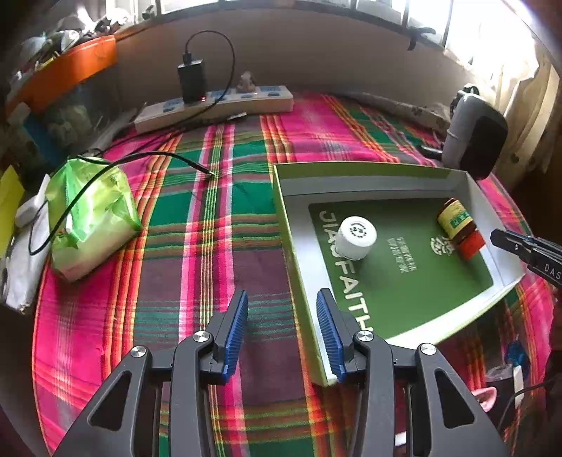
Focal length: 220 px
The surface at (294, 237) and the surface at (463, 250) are 16.1 cm apart.
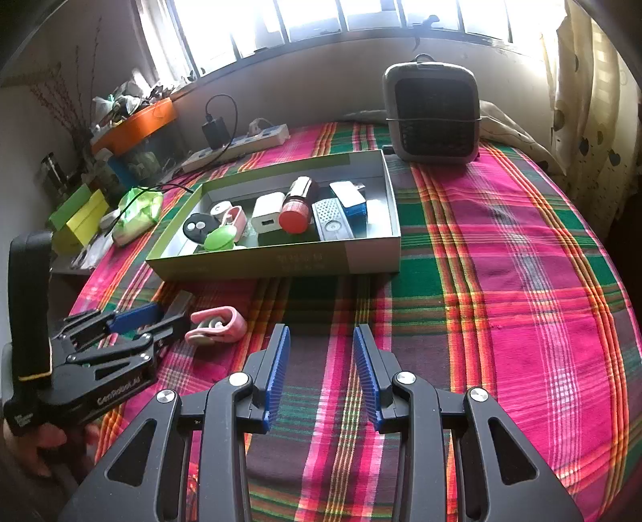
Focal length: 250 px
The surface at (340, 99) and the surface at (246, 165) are 28.9 cm apart.
